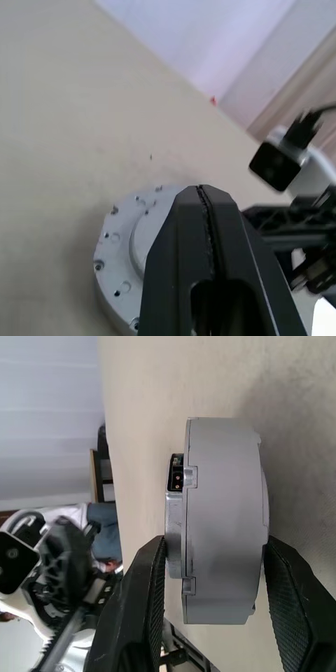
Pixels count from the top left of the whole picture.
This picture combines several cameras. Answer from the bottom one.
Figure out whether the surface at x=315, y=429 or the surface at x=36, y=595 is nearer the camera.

The nearer one is the surface at x=315, y=429.

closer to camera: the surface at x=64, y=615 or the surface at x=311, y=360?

Closer: the surface at x=311, y=360

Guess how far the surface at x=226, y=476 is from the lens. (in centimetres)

The surface at x=226, y=476 sits about 8.3cm away.

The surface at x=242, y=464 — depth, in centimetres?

8.4cm, roughly.

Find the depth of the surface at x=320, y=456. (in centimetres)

The camera is 9.7cm from the surface at x=320, y=456.

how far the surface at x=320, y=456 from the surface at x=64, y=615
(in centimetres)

Close to 19.6cm.

